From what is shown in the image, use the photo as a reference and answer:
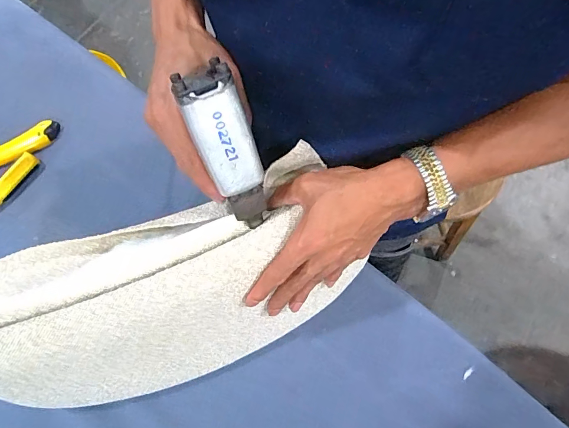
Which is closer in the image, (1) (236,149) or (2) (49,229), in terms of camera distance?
(1) (236,149)

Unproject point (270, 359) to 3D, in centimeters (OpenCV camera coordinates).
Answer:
(-1.9, 18.8, 47.3)

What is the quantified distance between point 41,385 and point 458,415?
1.521 feet

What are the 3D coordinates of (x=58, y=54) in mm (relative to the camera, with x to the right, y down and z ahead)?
(-411, -288, 668)

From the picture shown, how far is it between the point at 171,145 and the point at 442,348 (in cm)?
40.5

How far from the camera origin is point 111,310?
11.93 inches

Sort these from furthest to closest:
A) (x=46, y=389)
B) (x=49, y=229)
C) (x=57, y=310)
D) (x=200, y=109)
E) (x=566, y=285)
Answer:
(x=566, y=285) → (x=49, y=229) → (x=46, y=389) → (x=57, y=310) → (x=200, y=109)

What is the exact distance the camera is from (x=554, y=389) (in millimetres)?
1114

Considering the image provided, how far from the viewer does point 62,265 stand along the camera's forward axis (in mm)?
339

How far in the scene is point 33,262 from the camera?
335 millimetres

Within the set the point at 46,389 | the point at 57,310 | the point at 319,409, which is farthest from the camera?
the point at 319,409

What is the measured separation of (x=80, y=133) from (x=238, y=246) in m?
0.432

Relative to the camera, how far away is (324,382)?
458 mm

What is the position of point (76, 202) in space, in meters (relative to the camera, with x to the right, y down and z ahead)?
(-0.318, -0.017, 0.551)

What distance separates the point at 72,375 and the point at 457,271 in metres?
1.188

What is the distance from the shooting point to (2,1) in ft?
2.338

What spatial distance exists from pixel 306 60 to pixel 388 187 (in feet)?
0.374

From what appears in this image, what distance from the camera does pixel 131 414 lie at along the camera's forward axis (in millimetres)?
452

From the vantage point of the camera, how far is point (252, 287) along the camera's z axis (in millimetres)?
348

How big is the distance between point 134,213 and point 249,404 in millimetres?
309

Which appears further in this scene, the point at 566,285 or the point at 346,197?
the point at 566,285

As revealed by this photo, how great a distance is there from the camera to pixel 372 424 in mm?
435

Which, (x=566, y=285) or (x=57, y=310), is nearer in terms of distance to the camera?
(x=57, y=310)
